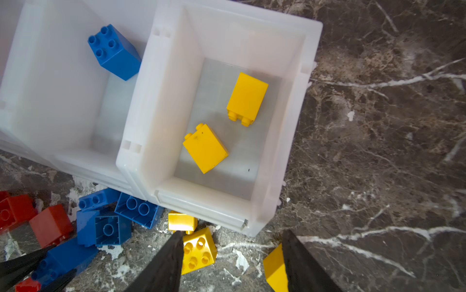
(1) Suppose I flip the picture like a mirror. Where does the yellow brick at column 199, row 248 land relative to the blue lego at column 115, row 53: right or left?
Solution: Left.
(2) If a push sent the yellow lego at column 250, row 89 sliding toward the blue lego at column 115, row 53, which direction would it head from the camera's viewpoint, right or left?
Solution: Left.
